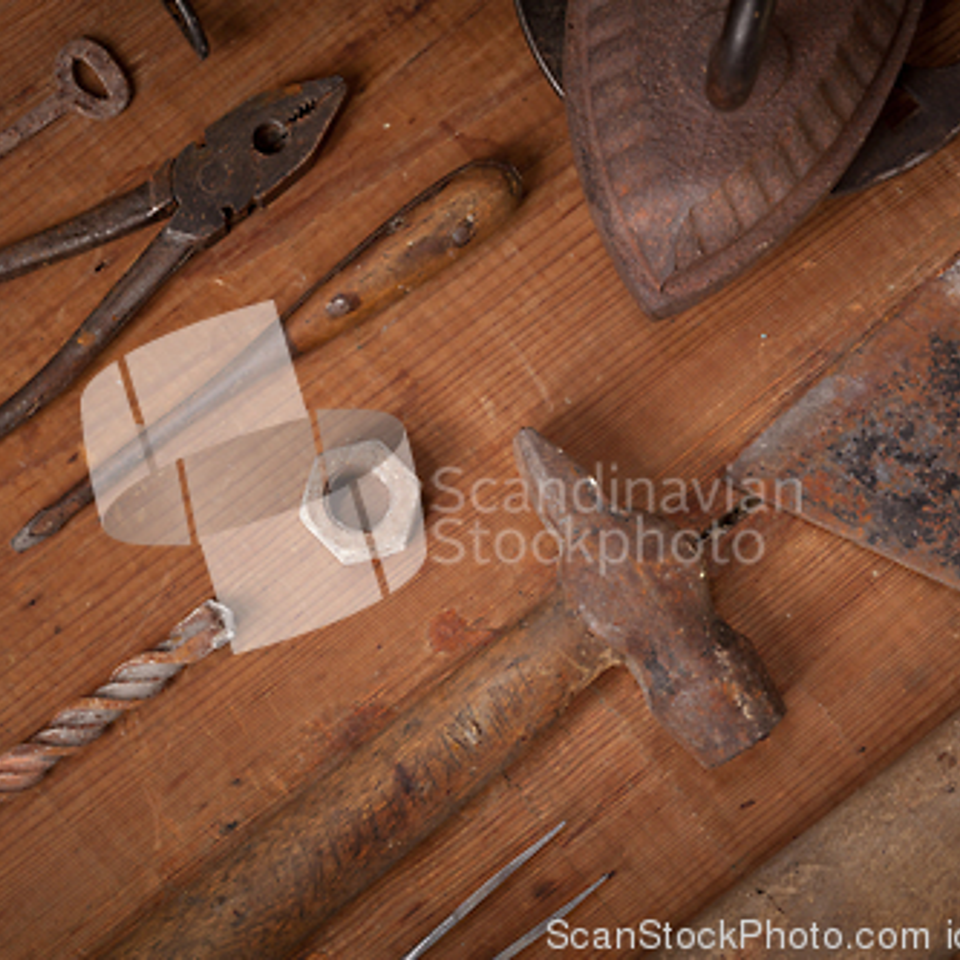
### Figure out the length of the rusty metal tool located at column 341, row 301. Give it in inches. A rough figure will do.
about 7 inches

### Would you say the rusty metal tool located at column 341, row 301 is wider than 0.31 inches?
yes

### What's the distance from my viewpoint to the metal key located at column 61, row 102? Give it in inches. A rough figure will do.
about 14 inches

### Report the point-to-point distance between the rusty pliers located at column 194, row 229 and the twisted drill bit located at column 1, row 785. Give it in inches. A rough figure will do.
about 7 inches

